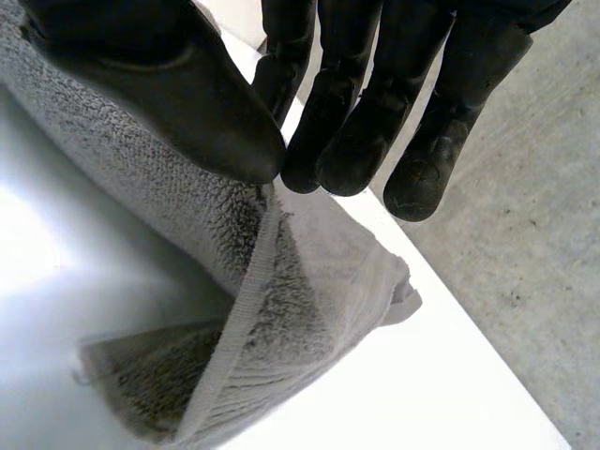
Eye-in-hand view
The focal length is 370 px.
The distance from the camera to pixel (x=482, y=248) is 60.0cm.
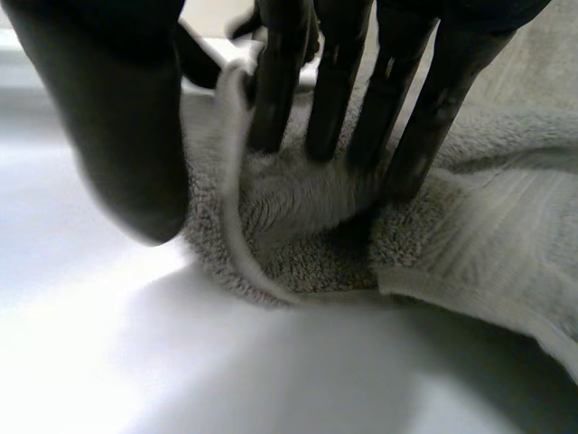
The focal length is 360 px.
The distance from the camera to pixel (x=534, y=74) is 53.0cm.
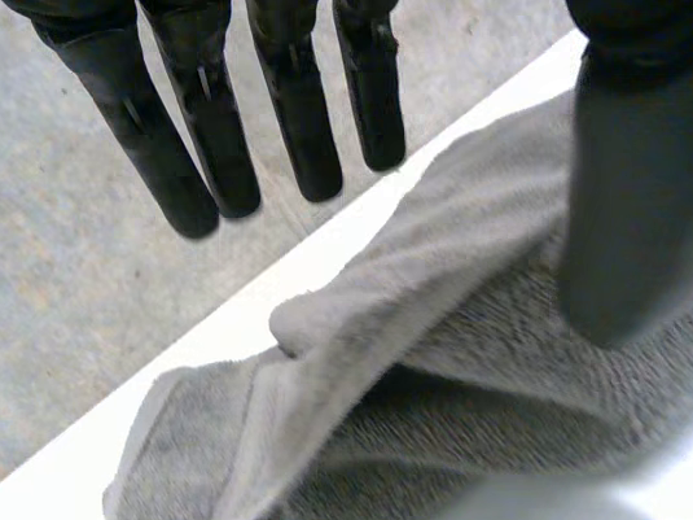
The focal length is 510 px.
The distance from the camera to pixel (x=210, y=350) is 59.6cm.
